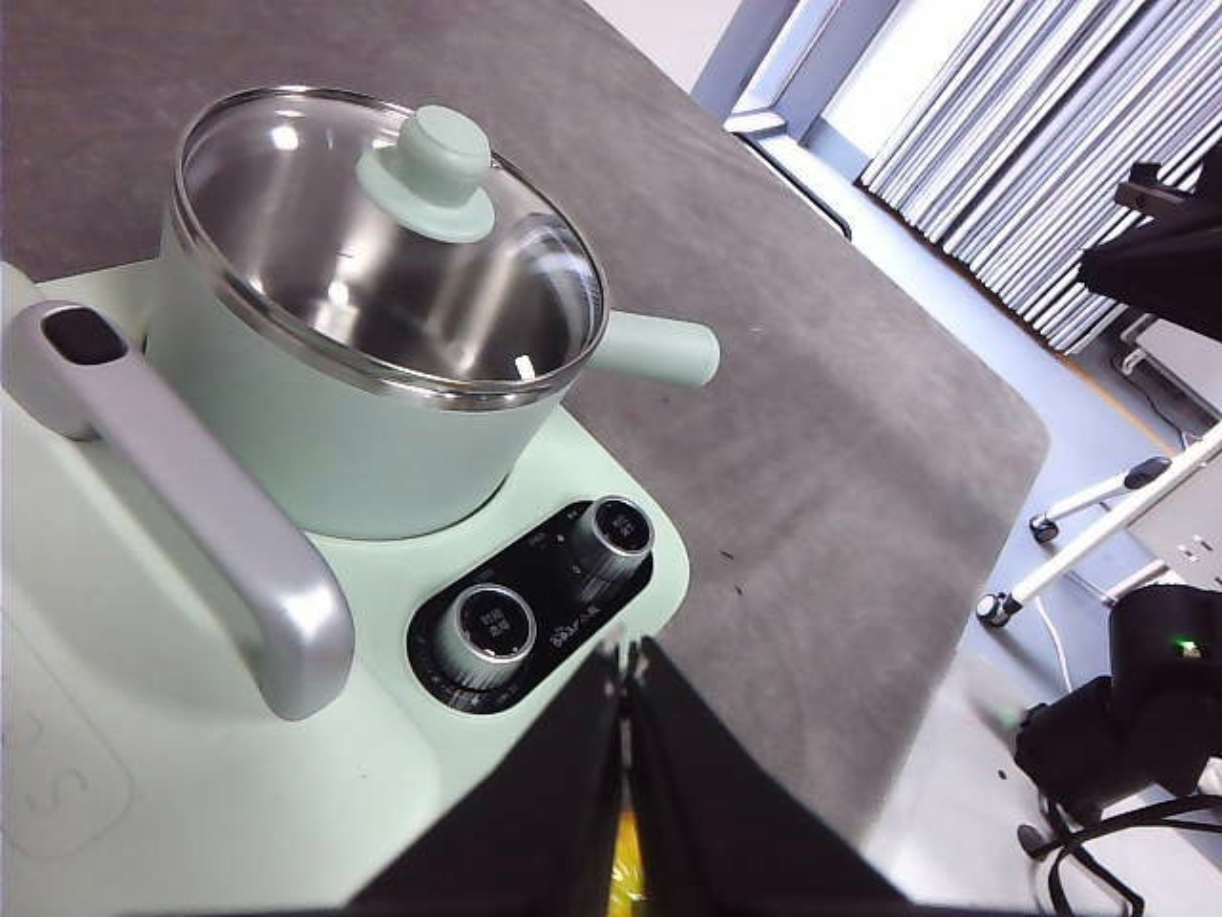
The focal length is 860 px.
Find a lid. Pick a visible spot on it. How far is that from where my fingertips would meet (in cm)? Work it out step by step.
Where the fingertips would meet: at (632, 667), depth ≈ 12.3 cm
Lid: at (358, 224), depth ≈ 30.3 cm
Ahead = object depth − fingertip depth = 30.3 − 12.3 = 18.0 cm
Right of the fingertips ≈ -9.4 cm
Down from the fingertips ≈ -11.1 cm
Distance = √(ahead² + right² + down²) = √(18.0² + (-9.4)² + (-11.1)²) = 23.1 cm
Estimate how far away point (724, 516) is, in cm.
53.1
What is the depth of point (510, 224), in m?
0.350
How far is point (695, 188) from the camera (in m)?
0.809
